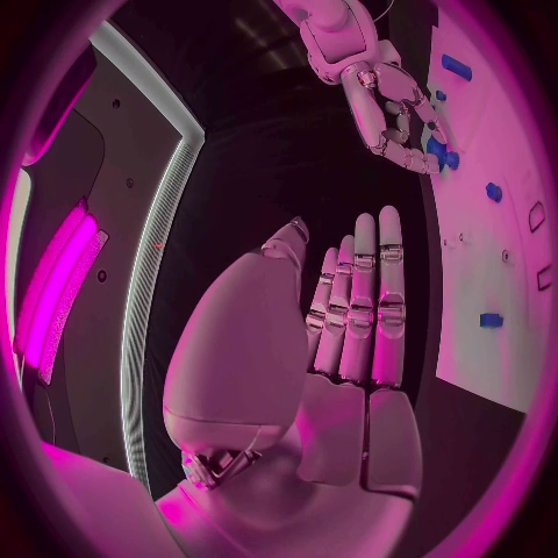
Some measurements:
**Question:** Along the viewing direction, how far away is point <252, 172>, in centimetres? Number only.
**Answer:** 84.1

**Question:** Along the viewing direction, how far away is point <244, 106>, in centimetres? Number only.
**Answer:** 96.5

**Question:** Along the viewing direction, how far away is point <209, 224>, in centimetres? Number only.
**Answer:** 87.7

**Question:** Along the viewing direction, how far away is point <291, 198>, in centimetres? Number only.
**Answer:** 71.9

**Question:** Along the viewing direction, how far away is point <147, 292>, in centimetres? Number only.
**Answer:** 92.4

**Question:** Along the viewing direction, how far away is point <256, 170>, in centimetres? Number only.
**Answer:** 83.7

